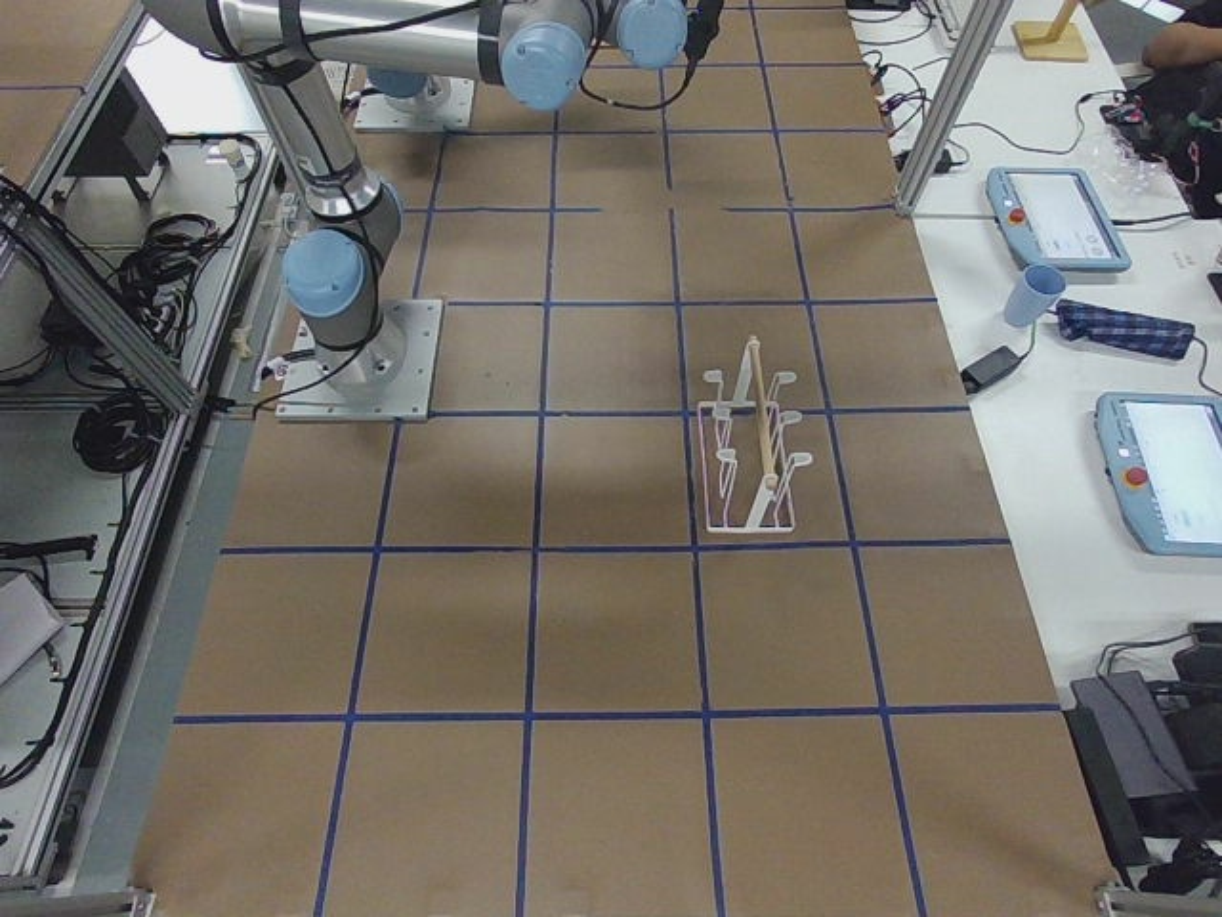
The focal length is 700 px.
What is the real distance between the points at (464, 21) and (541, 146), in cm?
86.5
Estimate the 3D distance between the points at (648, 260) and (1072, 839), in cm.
108.9
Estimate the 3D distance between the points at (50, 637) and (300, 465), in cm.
101.2
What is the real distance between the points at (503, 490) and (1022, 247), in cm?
114.8
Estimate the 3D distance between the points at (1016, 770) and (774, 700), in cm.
31.2
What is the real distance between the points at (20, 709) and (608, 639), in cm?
146.6
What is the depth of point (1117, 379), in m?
1.30
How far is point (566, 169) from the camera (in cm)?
147.9
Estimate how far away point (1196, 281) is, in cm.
141.1
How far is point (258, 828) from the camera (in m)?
0.88
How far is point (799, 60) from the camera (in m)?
1.66
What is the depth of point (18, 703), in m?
1.58
